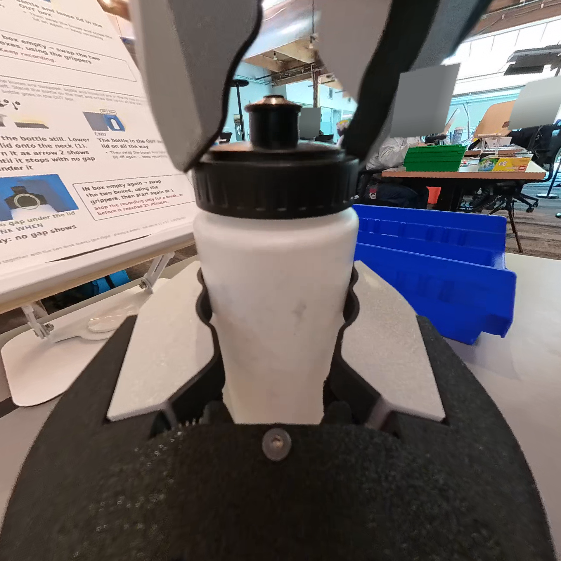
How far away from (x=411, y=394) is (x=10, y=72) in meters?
0.389

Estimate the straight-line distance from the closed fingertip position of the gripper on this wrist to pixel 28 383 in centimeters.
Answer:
31.2

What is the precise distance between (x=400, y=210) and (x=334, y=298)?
1.342 feet

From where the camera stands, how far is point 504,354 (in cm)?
25.6

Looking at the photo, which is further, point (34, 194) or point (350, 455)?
point (34, 194)

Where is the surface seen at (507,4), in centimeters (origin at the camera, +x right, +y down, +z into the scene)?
(422.3, -512.4, 437.5)

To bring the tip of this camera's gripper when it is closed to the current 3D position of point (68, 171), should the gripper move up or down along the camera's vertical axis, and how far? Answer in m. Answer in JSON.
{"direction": "up", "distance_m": 0.095}

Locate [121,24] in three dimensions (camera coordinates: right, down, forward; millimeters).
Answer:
(-2578, -4171, 3829)

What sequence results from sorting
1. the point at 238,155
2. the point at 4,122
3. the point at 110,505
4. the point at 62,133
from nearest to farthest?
the point at 110,505 → the point at 238,155 → the point at 4,122 → the point at 62,133

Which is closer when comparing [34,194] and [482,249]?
[34,194]

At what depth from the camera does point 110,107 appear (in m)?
0.269

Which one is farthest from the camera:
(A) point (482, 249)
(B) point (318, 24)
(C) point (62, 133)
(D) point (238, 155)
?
(A) point (482, 249)

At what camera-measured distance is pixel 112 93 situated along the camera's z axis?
0.275m

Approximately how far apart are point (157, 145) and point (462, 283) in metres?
0.387

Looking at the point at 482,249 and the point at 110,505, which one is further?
the point at 482,249

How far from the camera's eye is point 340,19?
89 mm

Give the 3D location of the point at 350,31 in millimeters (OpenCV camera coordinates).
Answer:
(26, -92, 86)

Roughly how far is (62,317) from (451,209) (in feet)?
7.823

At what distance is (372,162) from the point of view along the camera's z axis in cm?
179.8

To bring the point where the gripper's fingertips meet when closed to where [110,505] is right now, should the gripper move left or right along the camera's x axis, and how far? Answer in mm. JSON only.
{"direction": "left", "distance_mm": 28}

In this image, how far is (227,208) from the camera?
76 millimetres

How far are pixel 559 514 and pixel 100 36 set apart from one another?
0.604 m

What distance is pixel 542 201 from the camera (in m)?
3.279

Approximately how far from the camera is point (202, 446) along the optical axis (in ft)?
0.159

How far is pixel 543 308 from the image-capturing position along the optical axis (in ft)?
1.045

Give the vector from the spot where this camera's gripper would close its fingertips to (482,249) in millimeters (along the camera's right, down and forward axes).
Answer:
(324, -40, 233)

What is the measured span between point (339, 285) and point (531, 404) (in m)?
0.249
